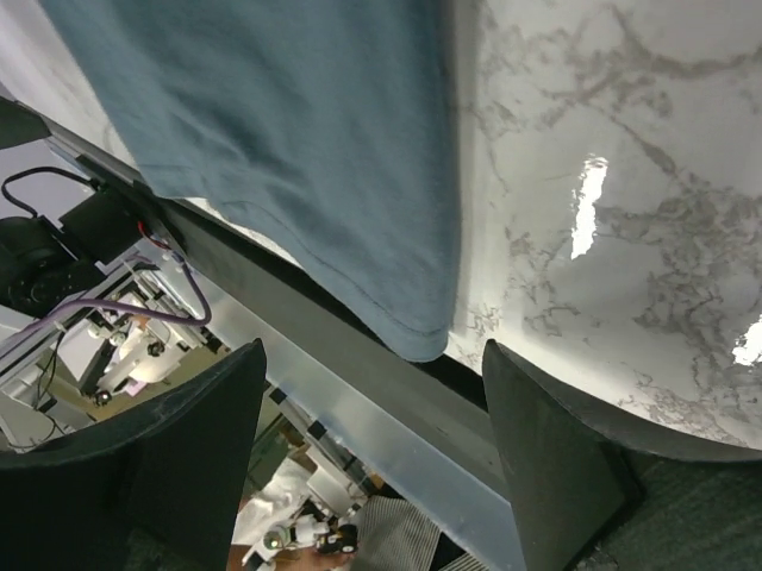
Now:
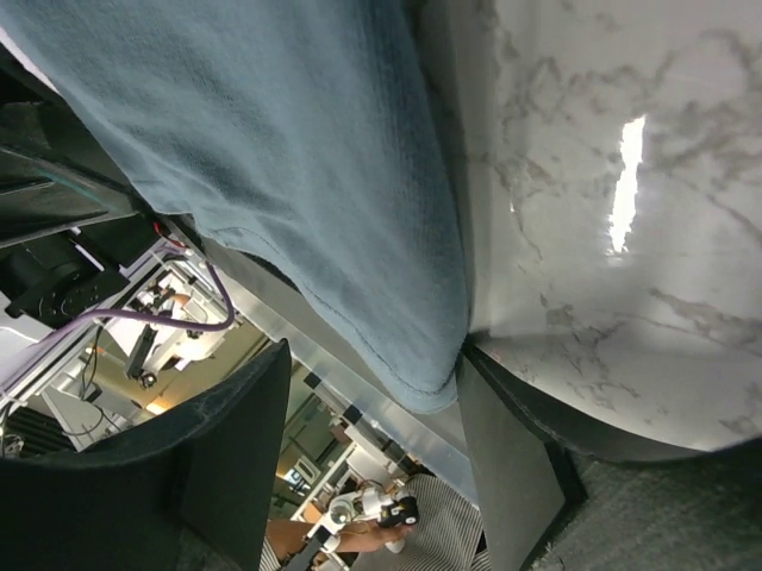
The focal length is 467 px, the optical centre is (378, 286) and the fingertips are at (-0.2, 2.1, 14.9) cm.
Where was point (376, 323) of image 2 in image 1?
[375, 268]
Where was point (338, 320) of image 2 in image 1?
[336, 278]
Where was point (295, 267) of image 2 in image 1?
[298, 231]
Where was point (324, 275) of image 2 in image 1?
[326, 234]
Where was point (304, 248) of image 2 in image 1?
[308, 212]
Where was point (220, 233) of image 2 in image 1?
[227, 207]
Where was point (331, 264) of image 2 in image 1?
[334, 223]
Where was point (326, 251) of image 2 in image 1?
[330, 211]
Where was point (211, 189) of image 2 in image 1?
[236, 152]
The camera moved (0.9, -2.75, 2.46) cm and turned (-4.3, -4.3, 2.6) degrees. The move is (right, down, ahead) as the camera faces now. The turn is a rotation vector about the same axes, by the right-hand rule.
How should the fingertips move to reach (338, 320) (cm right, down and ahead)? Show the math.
Same point in image 1: (336, 278)
Lens distortion: small
Without the rotation = (336, 278) rotated by (4.3, 4.3, -2.6) degrees = (370, 244)
Parallax in y = 244 − 320 = -76 px
Pixels from centre = 244 − 286 = -42 px
Depth = (focal length × move down − pixels from centre × move ahead) / parallax = (467 × (-2.75) − (-42) × 2.46) / (-76) = (-1284.25 − (-103.32)) / (-76) = -1180.93 / (-76) = 15.5 cm
Right of the camera = (x − centre x) × depth / focal length = (338 − 378) × 15.5 / 467 = -1.3 cm
Down from the camera = (y − centre y) × depth / focal length = (320 − 286) × 15.5 / 467 = 1.1 cm
Offset = (right, down, depth) − fingertips = (-1.3, 1.1, 15.5) − (-0.2, 2.1, 14.9) = (-1.1, -1.0, 0.6) cm
Is that point where the fingertips would close? maybe
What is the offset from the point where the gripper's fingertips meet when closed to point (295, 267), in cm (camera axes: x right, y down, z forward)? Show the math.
Same point in image 1: (298, 231)
Lens distortion: small
Without the rotation = (298, 231) rotated by (4.3, 4.3, -2.6) degrees = (330, 199)
Parallax in y = 199 − 267 = -68 px
Pixels from centre = 199 − 286 = -87 px
Depth = (focal length × move down − pixels from centre × move ahead) / parallax = (467 × (-2.75) − (-87) × 2.46) / (-68) = (-1284.25 − (-214.02)) / (-68) = -1070.23 / (-68) = 15.7 cm
Right of the camera = (x − centre x) × depth / focal length = (295 − 378) × 15.7 / 467 = -2.8 cm
Down from the camera = (y − centre y) × depth / focal length = (267 − 286) × 15.7 / 467 = -0.6 cm
Offset = (right, down, depth) − fingertips = (-2.8, -0.6, 15.7) − (-0.2, 2.1, 14.9) = (-2.6, -2.7, 0.8) cm
Is that point where the fingertips would close? no
